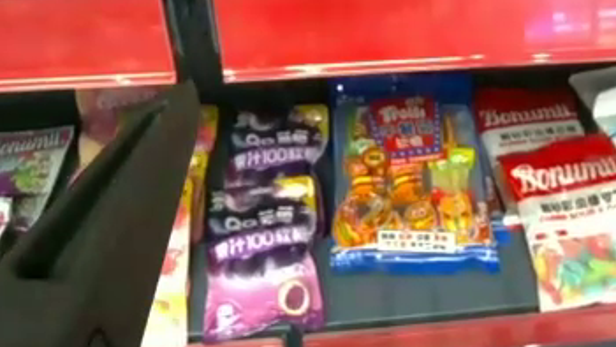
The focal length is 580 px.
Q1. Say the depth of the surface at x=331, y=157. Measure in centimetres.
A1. 63.2

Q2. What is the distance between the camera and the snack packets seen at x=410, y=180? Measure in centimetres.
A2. 58.7

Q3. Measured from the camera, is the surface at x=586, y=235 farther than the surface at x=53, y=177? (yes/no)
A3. no

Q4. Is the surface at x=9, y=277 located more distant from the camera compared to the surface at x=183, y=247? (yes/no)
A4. no

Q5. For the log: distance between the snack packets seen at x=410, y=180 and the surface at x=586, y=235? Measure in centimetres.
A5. 18.4

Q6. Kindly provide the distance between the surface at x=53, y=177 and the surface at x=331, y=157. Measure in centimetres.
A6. 29.4

